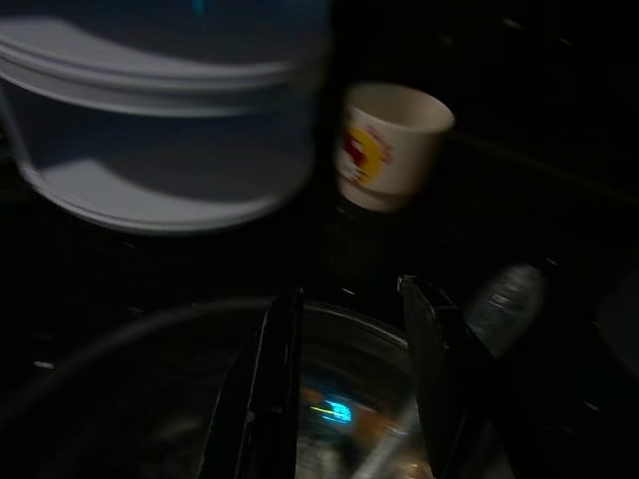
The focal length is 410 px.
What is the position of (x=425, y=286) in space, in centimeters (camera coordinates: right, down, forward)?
(2.6, 1.3, 9.9)

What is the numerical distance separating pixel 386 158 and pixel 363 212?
0.064m

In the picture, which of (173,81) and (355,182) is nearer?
(173,81)

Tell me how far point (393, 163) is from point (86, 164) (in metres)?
0.247

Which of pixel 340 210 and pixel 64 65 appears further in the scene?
pixel 340 210

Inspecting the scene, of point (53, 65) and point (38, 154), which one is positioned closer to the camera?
point (53, 65)

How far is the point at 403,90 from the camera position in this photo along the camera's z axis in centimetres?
35.9

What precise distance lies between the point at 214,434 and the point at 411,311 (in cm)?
5.6

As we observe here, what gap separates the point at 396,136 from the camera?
0.321 meters

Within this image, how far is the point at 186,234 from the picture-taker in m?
0.310

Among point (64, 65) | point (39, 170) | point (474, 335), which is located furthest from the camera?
point (39, 170)

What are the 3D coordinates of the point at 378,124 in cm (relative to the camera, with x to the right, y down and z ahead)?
(4.8, -8.8, 31.8)

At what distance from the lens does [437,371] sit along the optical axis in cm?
7.9

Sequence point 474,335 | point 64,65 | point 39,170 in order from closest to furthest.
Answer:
point 474,335, point 64,65, point 39,170

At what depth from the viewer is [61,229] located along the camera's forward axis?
31.8 centimetres

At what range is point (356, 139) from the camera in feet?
1.133

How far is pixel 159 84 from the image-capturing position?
21.8cm

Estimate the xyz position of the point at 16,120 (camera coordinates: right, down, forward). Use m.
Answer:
(-0.211, -0.080, 0.278)

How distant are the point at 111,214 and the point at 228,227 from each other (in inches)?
3.35

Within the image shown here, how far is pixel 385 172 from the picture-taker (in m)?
0.352

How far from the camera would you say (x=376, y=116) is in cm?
36.9

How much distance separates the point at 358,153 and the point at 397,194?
55 mm

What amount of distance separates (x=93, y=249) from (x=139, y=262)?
38 millimetres
